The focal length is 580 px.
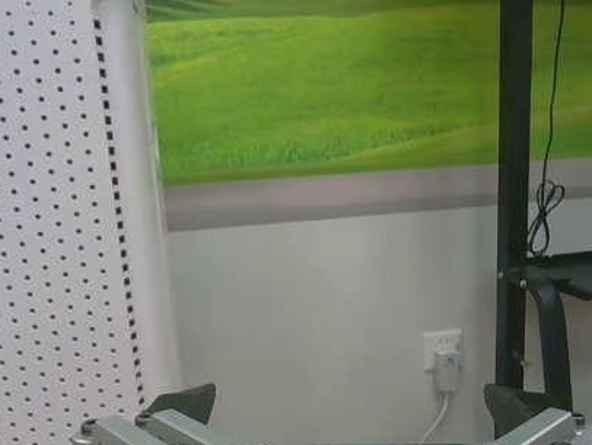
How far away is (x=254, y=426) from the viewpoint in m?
1.15

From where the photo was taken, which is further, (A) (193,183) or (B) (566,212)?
(B) (566,212)

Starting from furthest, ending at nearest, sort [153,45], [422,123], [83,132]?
[422,123] > [153,45] > [83,132]

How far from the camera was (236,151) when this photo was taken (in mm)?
1078

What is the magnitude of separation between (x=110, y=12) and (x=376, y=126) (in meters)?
0.66

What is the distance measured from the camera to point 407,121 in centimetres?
111.7

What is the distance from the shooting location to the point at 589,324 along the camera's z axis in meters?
1.24

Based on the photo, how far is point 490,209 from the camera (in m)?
1.17

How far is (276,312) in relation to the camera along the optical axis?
1.13 metres

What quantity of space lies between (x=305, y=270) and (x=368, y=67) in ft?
1.32

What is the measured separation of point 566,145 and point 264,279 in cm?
67.6

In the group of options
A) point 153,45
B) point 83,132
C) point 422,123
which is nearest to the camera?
point 83,132

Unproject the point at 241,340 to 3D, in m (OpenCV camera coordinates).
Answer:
(-0.107, 0.233, 1.124)

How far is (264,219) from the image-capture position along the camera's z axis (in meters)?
1.10

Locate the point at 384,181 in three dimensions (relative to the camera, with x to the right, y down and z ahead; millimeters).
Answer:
(172, -78, 1125)

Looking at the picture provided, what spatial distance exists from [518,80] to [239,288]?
0.63 meters

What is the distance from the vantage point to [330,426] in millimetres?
1175

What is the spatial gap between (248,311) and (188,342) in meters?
0.13

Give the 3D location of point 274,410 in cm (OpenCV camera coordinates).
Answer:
(-4.3, 38.4, 115.3)

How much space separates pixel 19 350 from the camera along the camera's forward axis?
0.55 metres

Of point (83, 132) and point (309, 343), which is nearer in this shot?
point (83, 132)

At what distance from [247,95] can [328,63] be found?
162 millimetres

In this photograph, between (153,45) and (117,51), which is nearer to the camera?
(117,51)
